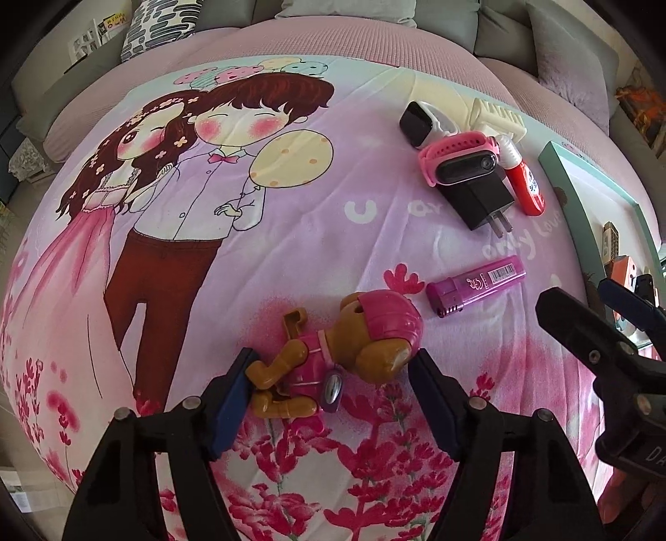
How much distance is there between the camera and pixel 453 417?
66 millimetres

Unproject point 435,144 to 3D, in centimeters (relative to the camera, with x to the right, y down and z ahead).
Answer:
(7.7, -10.5, 15.7)

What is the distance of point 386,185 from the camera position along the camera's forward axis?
163 millimetres

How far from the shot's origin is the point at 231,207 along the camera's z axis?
15.1cm

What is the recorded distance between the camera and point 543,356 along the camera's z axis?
12.3cm

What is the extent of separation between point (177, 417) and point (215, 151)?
0.19 metres

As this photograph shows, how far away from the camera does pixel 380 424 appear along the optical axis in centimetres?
10.9

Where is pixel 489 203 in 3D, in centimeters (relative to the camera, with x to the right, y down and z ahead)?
(10.3, -5.5, 13.8)

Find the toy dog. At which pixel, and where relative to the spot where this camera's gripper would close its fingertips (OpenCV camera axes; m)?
(333, 354), offset (0.001, -0.009, -0.035)

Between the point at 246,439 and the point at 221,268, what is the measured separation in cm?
9.3

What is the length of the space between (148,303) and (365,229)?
0.14 meters

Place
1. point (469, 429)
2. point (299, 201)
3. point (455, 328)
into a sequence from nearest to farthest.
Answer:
point (469, 429) < point (455, 328) < point (299, 201)

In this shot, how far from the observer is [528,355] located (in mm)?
124

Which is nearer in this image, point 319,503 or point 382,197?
point 319,503

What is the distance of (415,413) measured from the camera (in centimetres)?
11.2

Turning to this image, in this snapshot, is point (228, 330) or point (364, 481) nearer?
point (364, 481)

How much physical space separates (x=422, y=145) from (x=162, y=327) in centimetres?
22.3

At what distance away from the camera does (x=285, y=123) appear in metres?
0.18
